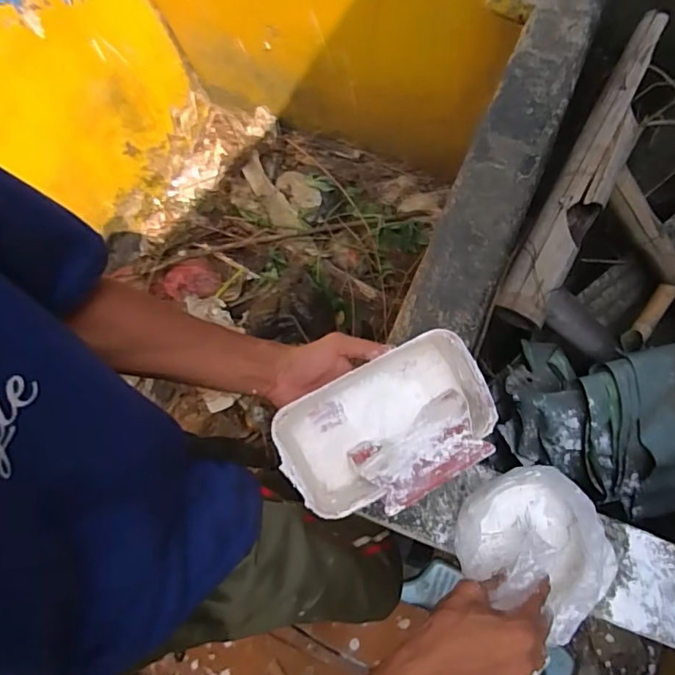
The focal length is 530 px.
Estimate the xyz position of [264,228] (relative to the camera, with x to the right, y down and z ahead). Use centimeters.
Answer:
(-17.9, -28.2, 146.9)

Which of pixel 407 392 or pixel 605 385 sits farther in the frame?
pixel 605 385

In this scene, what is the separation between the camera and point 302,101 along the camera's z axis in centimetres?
149.1

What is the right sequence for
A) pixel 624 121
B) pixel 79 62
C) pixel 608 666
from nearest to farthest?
pixel 624 121 → pixel 608 666 → pixel 79 62

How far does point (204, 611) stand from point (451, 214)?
542mm

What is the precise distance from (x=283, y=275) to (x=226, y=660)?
920mm

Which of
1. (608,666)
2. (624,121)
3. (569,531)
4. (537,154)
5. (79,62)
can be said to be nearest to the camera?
(569,531)

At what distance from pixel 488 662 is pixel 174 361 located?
13.78 inches

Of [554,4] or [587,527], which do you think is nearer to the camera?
[587,527]

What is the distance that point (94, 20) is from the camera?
1271 mm

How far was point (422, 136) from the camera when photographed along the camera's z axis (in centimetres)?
138.6

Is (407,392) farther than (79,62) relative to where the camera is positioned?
No

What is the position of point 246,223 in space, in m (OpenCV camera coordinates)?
(-0.228, -0.300, 1.503)

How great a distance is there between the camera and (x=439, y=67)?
1.155 meters

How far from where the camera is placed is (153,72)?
1.468m

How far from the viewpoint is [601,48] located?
2.893 ft

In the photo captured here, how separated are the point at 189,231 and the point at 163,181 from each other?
0.187m

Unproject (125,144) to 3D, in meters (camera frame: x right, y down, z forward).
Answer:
(-0.516, -0.479, 1.476)

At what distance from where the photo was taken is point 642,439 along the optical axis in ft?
2.407

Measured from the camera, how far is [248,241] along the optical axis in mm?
1474

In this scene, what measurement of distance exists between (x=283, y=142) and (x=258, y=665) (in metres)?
1.355

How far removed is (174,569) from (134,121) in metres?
1.281

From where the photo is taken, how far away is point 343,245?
56.22 inches
